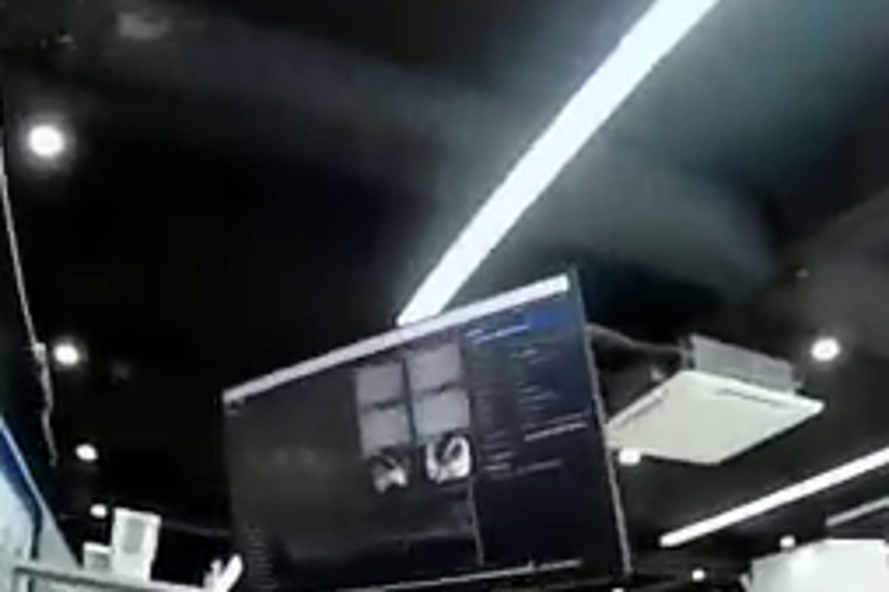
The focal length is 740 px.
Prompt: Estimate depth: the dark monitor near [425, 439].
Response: 901 millimetres.

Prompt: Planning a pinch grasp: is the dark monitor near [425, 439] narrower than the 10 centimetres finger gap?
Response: No.

